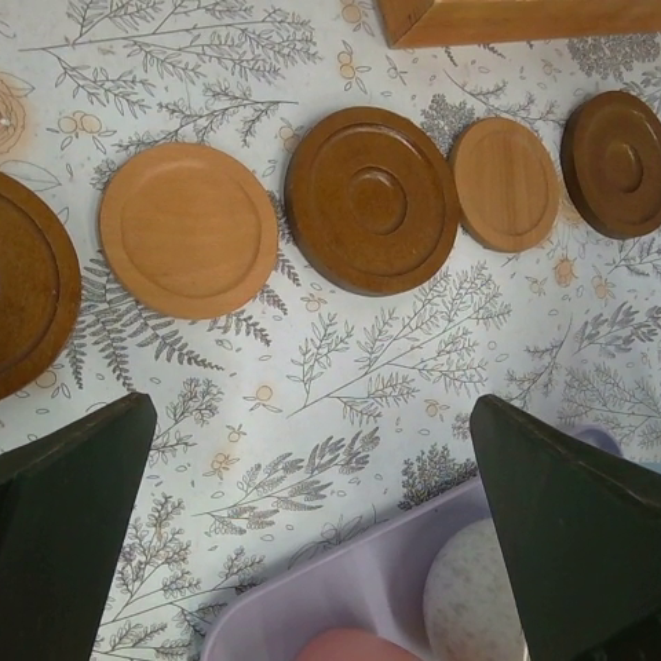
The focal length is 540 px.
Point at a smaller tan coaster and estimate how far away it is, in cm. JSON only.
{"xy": [503, 165], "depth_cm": 35.1}
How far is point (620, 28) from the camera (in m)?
0.397
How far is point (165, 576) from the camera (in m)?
0.263
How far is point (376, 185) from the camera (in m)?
0.313
